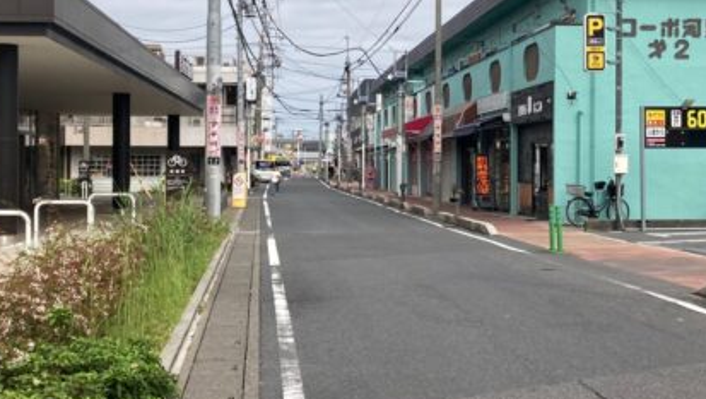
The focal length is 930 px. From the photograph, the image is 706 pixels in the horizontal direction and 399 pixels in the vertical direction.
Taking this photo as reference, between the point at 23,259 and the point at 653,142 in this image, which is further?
the point at 653,142

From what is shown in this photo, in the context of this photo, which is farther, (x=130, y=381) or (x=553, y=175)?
(x=553, y=175)

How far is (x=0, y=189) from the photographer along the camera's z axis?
17.5 m

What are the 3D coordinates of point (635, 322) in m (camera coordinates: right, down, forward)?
(2.99, 1.30, 9.86)

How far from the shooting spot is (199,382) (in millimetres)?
7134

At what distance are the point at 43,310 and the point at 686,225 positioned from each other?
22.5m

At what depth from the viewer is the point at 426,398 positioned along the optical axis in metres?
6.68

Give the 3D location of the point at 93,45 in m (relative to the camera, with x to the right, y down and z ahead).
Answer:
(-5.34, -3.18, 19.28)

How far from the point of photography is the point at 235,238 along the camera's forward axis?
21.5 m

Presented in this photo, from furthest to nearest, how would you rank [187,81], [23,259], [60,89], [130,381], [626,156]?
[187,81], [60,89], [626,156], [23,259], [130,381]

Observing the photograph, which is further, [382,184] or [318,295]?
[382,184]

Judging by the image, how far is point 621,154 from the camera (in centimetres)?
2324

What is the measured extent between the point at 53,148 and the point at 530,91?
24.0 m

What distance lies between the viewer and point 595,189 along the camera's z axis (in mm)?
25849

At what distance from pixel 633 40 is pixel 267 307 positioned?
18101 mm

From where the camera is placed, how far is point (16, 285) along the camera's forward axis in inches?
257

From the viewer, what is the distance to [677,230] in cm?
2436

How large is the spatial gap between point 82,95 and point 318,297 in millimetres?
21579

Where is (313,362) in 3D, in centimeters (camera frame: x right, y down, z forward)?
(-33, 137, 799)

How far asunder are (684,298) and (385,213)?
23.2 metres

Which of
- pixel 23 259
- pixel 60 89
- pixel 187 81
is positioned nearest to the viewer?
pixel 23 259

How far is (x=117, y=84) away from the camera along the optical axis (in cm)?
2705

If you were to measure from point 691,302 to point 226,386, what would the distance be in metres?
6.77
